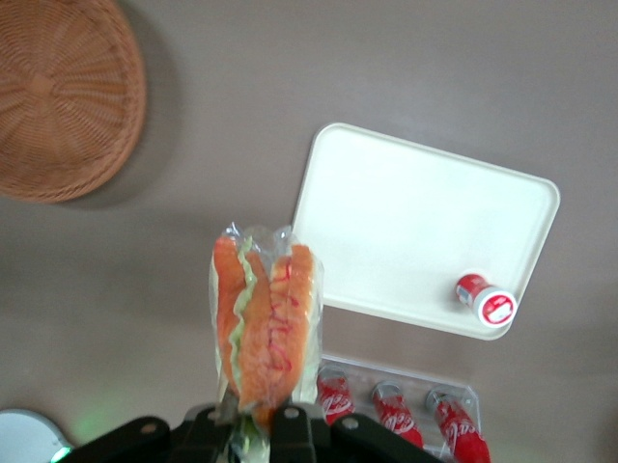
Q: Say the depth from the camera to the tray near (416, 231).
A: 22.3 inches
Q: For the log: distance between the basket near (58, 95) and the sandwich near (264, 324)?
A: 20.2 inches
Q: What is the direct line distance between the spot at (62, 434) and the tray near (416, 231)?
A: 26.5 inches
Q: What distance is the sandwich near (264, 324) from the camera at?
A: 6.1 inches
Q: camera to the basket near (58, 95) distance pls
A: 19.4 inches
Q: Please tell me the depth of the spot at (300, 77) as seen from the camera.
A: 20.3 inches
